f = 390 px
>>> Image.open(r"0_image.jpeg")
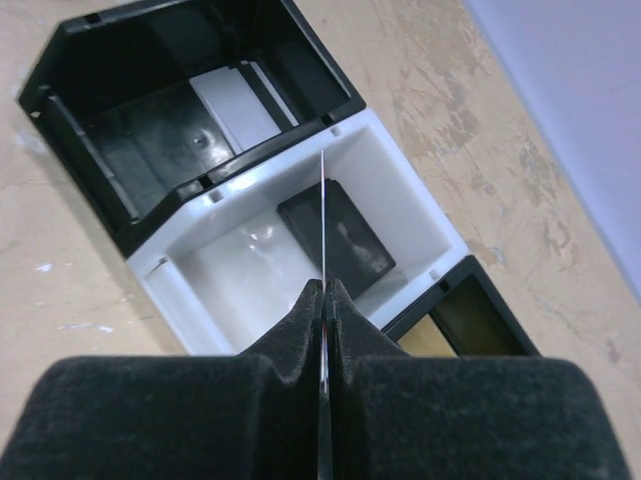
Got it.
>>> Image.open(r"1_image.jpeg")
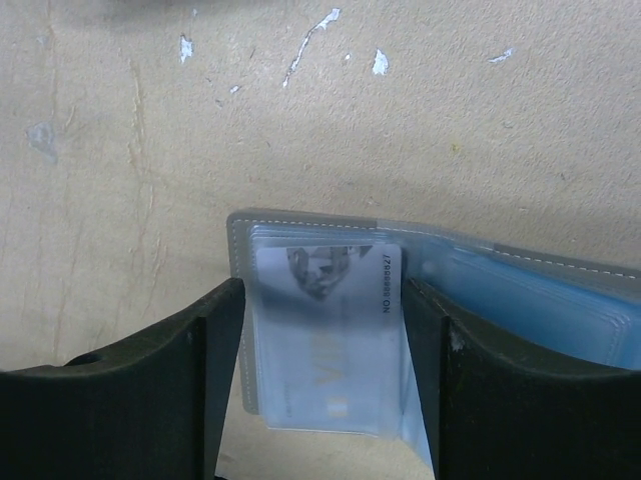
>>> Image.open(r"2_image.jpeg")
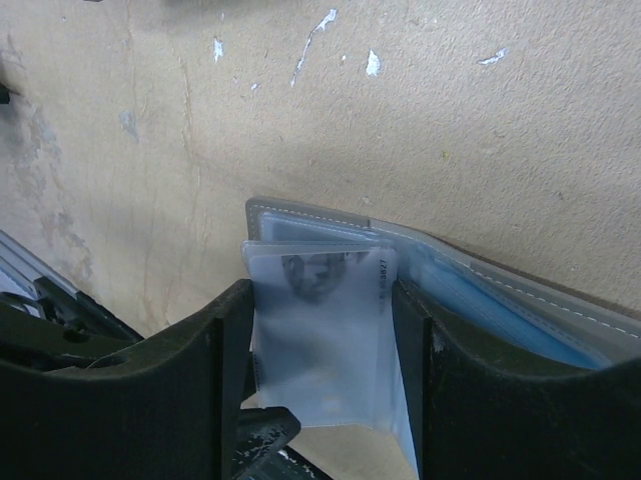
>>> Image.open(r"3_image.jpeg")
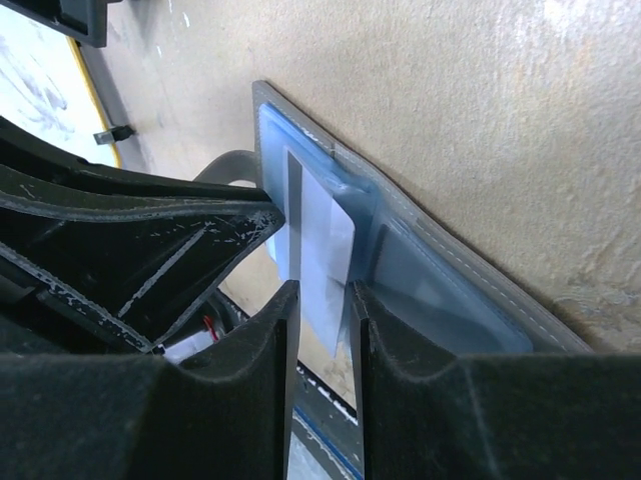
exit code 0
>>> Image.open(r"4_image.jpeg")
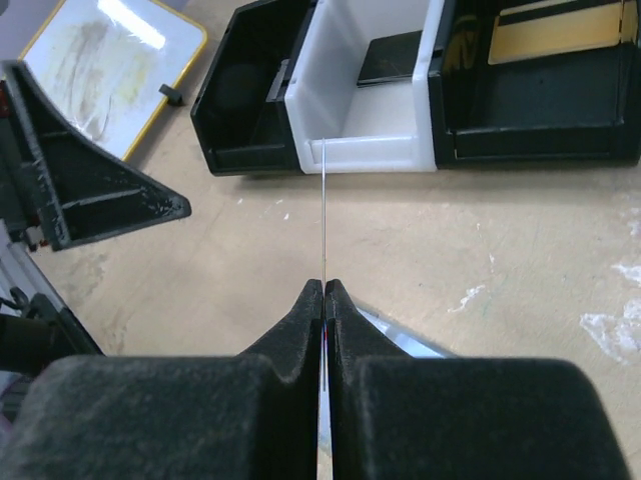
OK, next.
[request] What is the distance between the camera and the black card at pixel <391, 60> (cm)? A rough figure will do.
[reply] 38
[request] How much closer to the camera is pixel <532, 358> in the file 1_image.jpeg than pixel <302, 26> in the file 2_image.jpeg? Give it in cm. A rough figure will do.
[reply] 6
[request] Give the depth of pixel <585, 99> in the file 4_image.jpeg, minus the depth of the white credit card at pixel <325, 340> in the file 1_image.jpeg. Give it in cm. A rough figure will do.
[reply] 12
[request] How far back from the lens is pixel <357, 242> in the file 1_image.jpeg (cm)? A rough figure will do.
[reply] 14
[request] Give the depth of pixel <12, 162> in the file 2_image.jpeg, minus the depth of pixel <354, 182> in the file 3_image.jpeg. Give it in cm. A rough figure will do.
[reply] 20
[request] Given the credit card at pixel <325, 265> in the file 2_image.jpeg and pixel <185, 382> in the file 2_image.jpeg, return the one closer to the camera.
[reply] pixel <185, 382> in the file 2_image.jpeg
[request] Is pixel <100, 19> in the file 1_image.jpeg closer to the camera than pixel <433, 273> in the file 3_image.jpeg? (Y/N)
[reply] N
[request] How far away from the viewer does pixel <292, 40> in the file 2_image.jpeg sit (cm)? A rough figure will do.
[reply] 14
